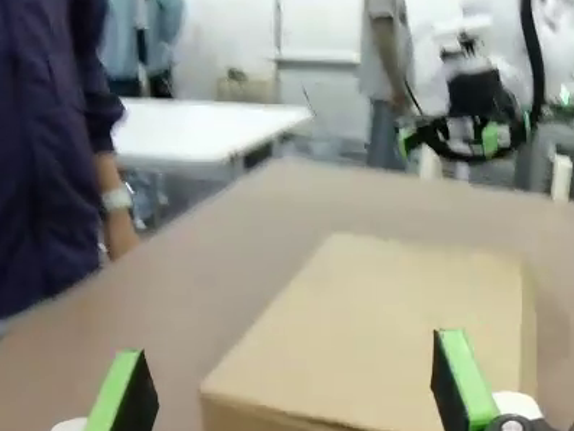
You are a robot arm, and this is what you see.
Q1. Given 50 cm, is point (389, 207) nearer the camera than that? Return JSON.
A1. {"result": false}

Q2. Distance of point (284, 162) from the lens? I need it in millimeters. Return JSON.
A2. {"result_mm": 1016}

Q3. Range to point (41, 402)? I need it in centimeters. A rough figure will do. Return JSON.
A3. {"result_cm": 39}

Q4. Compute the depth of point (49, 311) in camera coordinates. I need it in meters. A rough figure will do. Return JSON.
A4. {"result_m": 0.52}

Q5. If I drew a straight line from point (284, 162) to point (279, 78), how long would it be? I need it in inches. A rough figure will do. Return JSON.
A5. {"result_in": 118}

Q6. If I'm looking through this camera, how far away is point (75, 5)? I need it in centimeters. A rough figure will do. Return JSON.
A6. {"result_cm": 61}

